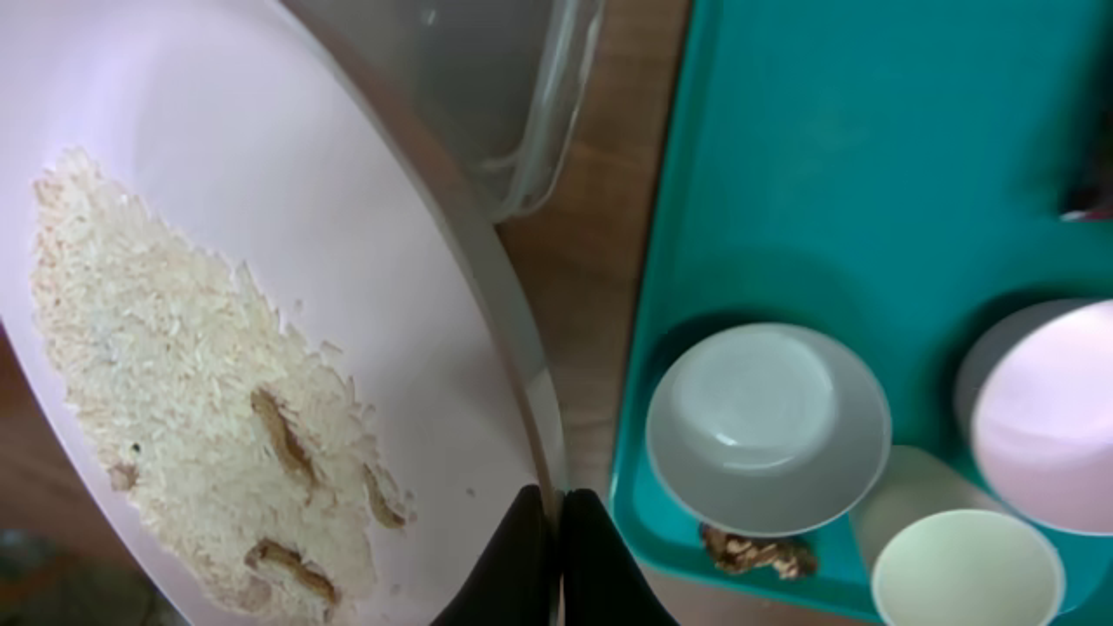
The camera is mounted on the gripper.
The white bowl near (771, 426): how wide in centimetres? 12.0 cm
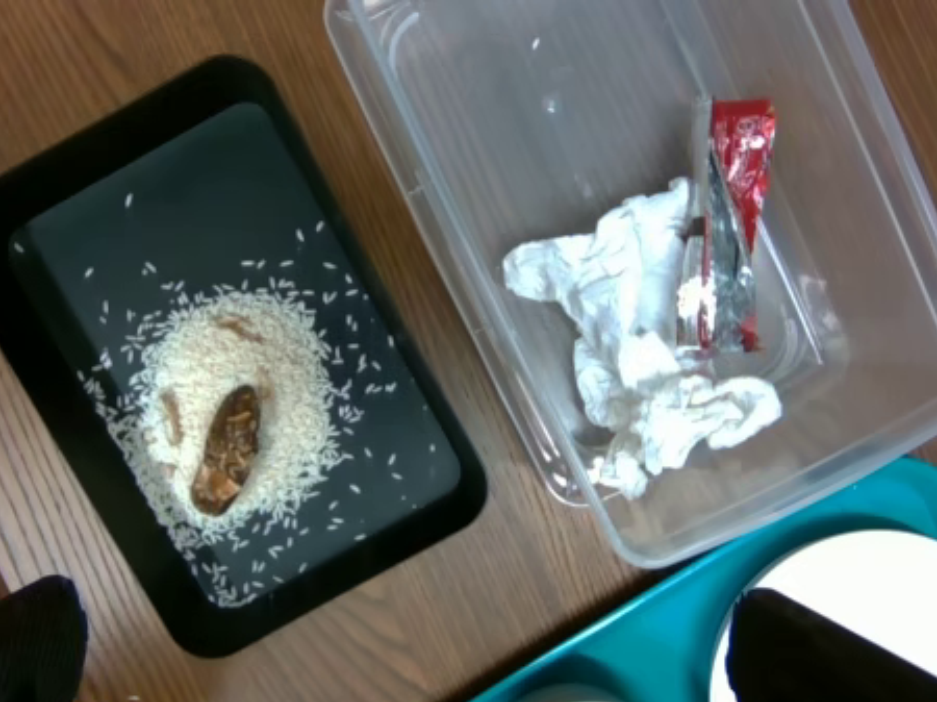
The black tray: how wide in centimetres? 19.2 cm
